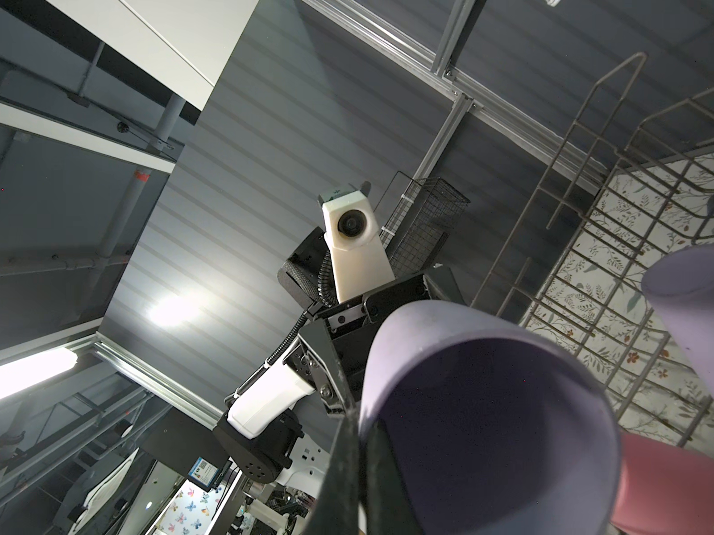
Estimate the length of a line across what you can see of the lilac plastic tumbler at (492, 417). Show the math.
Physical span ≈ 7.0 cm
Endpoints: (360, 417), (613, 417)
Span in the image = 613 − 360 = 253 px
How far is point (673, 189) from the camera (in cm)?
39.4
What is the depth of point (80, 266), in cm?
229.1
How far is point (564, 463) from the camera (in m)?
0.100
